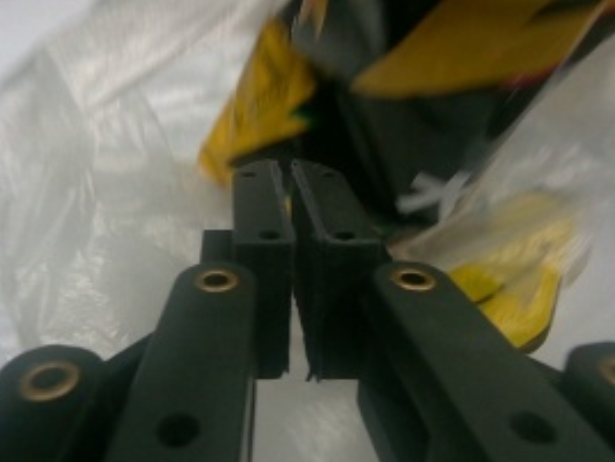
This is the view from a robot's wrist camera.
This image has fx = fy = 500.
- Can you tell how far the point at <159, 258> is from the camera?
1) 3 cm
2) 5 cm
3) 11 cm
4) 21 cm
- 4
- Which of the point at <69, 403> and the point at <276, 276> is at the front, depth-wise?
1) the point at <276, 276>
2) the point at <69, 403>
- 2
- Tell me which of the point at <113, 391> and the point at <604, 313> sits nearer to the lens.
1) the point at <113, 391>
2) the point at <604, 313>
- 1
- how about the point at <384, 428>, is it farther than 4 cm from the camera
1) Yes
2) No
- 1
